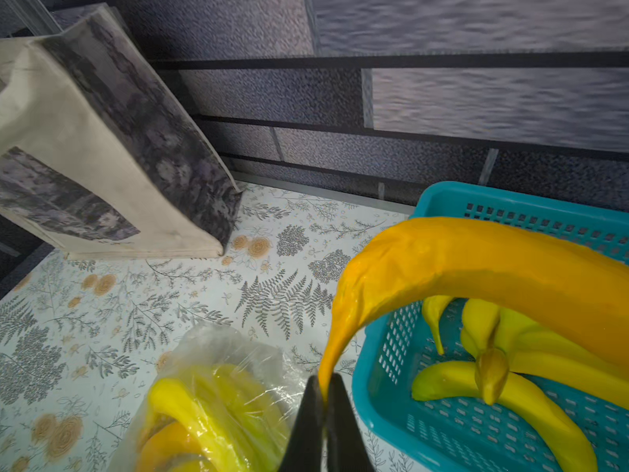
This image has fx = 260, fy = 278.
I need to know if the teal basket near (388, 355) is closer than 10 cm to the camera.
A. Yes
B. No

B.

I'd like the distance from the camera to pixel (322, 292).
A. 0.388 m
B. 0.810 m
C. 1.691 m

A.

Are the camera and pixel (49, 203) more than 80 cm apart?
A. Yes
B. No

B.

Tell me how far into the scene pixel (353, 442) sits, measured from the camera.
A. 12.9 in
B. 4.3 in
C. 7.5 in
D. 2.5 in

D.

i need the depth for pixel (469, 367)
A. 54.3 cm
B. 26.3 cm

B.

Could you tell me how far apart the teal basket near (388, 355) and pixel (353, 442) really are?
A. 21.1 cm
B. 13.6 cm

A.

